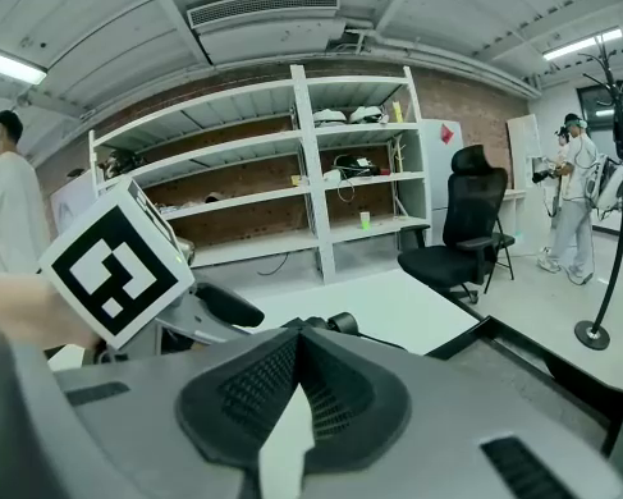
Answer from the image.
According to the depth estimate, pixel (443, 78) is 1.78 metres from the camera.
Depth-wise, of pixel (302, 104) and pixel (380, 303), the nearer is pixel (380, 303).
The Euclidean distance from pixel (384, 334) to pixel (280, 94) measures 1.73 metres.
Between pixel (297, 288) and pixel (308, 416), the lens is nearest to pixel (308, 416).
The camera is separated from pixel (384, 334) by 0.26 metres.
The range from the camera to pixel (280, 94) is 1.27 metres.
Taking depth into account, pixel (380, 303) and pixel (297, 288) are 1.45 metres apart.
